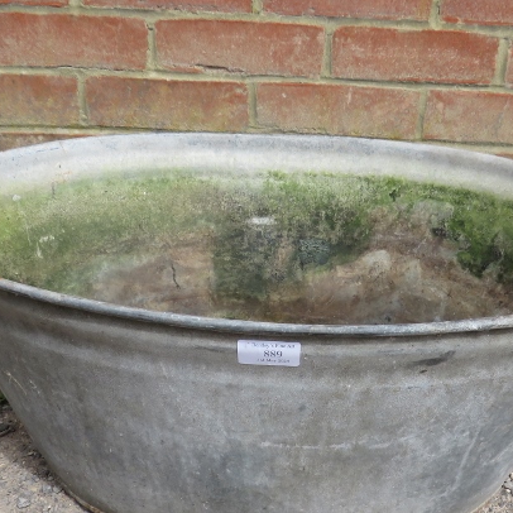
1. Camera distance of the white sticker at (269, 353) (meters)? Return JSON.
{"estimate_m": 0.760}
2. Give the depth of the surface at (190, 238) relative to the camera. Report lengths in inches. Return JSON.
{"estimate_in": 46.0}
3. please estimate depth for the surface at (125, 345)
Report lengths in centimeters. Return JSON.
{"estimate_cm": 78.7}
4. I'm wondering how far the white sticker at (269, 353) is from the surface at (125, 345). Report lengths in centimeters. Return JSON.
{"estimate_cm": 11.6}
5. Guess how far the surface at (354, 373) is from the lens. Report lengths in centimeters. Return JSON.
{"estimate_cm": 78.2}
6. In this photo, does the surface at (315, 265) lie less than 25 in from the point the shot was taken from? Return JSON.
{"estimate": false}
